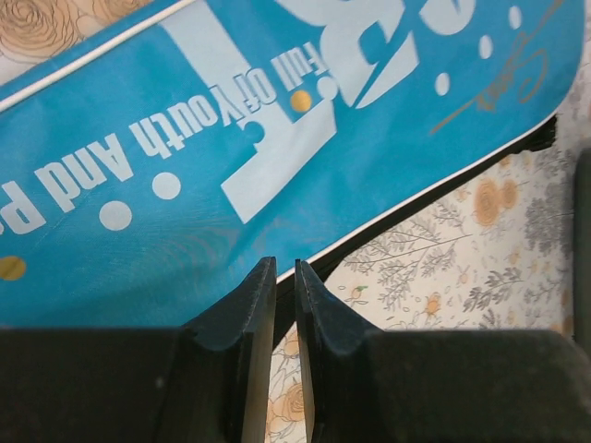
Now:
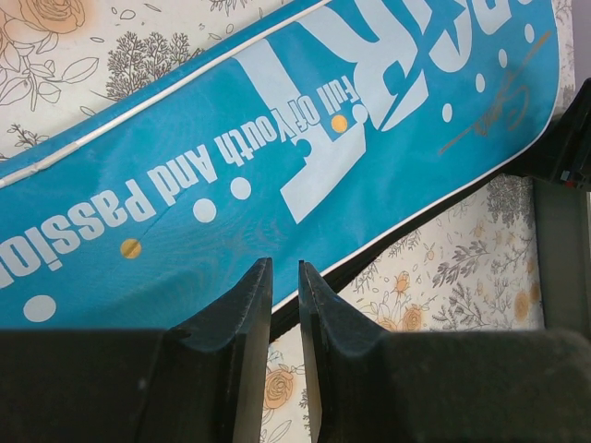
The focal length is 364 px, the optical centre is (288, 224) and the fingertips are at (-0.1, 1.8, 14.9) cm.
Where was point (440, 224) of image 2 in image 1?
[475, 247]
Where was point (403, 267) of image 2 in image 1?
[435, 288]
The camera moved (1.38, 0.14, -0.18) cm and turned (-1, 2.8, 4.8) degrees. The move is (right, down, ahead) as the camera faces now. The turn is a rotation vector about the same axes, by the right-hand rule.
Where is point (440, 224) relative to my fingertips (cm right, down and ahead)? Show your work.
Same point in image 1: (475, 247)
Lens distortion: small, but the point shifts too little to triangulate reliably
Depth ≈ 34.9 cm
Right of the camera = (x - centre x) * depth / focal length = (440 - 288) * 34.9 / 364 = 14.6 cm
Down from the camera = (y - centre y) * depth / focal length = (224 - 224) * 34.9 / 364 = 0.0 cm
Offset = (right, down, depth) - fingertips = (14.6, 0.0, 34.9) - (-0.1, 1.8, 14.9) = (14.7, -1.8, 20.0) cm
Would the fingertips close on that exact spot? no
